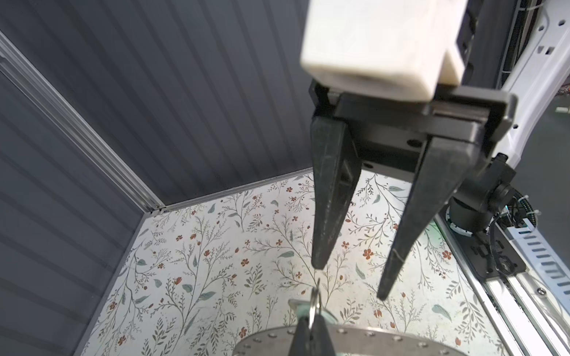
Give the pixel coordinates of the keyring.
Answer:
(315, 308)

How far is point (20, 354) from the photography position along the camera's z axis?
0.455 meters

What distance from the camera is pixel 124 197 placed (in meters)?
0.733

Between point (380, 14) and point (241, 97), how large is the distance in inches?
22.54

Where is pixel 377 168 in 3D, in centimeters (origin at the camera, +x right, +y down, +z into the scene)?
(6.6, -0.6, 16.7)

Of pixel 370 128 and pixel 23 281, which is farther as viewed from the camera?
pixel 23 281

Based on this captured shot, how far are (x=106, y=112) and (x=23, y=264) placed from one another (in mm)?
326

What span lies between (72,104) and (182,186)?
0.293 metres

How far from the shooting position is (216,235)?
0.594 metres

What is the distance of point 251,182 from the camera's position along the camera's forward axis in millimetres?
757

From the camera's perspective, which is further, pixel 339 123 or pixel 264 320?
pixel 264 320

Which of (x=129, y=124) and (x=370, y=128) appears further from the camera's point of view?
(x=129, y=124)

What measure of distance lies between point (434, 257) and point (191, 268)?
48.7 centimetres

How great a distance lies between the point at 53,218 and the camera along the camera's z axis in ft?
1.832

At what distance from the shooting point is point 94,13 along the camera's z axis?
0.505m

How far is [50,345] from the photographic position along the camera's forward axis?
49.5 cm

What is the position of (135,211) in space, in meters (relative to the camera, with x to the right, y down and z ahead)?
(-0.428, 0.093, 0.758)

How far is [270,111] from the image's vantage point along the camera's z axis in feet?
2.019
